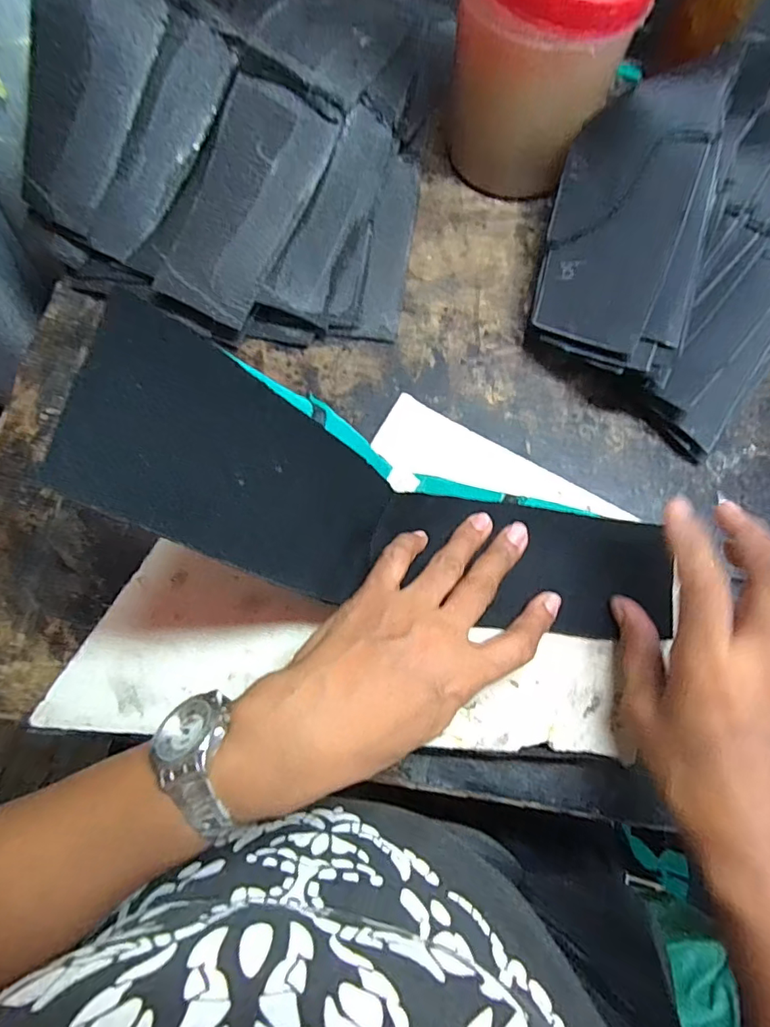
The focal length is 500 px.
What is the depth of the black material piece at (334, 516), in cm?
25.1
